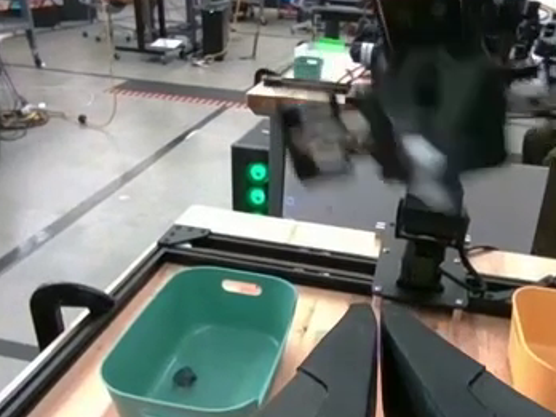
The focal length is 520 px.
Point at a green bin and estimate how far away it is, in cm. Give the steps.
Position in the image: (202, 342)
Edges: (114, 348), (283, 348)
Size in the image = 283 - 114 = 169 px
Real size ≈ 18.5 cm
Depth = focal length · real size / size in the image = 520 · 18.5 / 169 = 56.9 cm
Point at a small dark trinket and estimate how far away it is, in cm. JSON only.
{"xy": [187, 374], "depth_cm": 54.9}
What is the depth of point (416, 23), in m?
0.286
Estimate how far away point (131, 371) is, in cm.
50.0
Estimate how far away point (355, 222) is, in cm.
168.2
